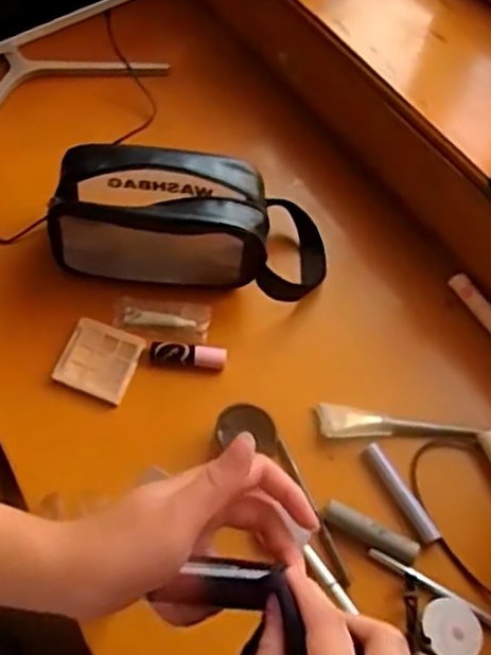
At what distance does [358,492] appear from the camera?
2.228 ft

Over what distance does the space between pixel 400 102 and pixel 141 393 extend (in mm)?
387

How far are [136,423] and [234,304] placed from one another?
0.510 feet

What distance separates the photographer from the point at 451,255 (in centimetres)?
77.5

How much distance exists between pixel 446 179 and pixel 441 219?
0.137ft

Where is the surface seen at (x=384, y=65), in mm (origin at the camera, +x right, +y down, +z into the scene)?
(142, -273, 743)

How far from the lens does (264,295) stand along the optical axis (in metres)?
0.762

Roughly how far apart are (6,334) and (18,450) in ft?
0.375

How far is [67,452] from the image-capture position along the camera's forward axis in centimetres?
69.0

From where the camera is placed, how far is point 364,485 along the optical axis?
683mm

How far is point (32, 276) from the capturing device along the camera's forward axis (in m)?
0.739

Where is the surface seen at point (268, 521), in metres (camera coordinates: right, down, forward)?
(0.009, 0.102, 0.426)

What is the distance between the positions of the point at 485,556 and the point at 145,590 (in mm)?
395

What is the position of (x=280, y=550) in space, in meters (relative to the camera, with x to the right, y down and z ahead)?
(0.014, 0.115, 0.421)

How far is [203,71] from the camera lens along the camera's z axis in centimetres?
92.6

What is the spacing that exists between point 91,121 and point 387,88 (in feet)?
1.239

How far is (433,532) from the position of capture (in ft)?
2.199

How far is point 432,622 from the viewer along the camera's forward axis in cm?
63.4
